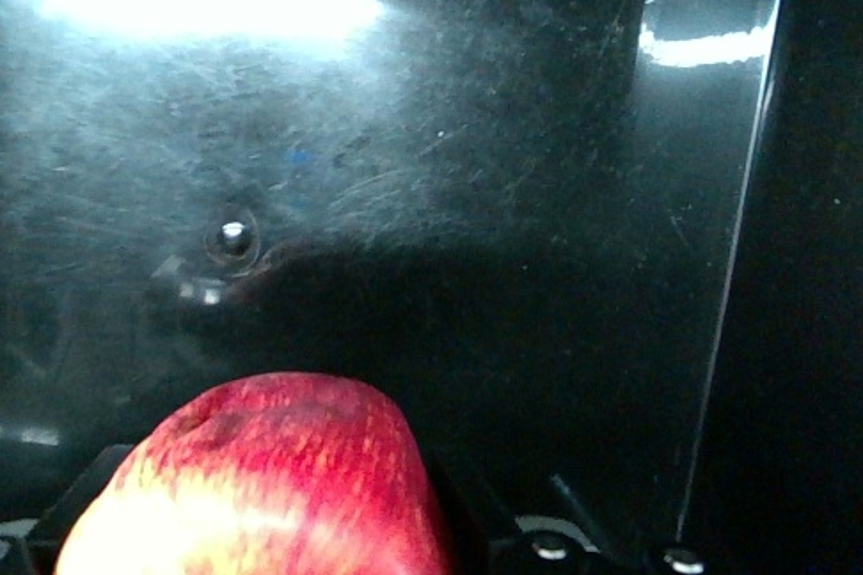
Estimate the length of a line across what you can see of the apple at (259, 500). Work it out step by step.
True span ≈ 5.7 cm
Edge pixels: (95, 500), (435, 500)
Span in the image = 435 - 95 = 340 px
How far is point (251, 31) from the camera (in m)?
0.194
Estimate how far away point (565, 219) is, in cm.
20.3
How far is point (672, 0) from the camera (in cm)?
19.6
